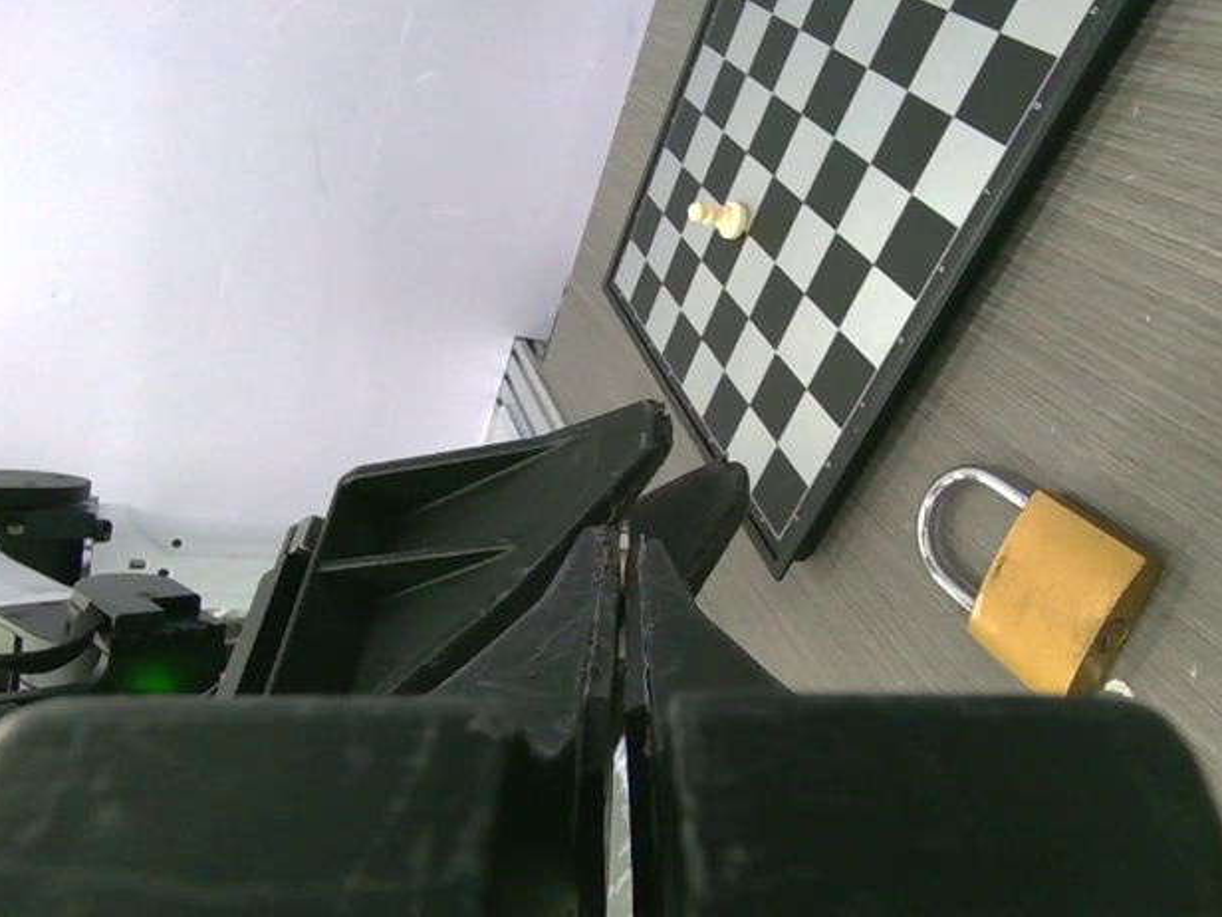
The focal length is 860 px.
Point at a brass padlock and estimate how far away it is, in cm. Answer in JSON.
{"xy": [1056, 604], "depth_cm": 30.7}
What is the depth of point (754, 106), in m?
0.502
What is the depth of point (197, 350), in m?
0.781
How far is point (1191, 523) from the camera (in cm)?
28.4
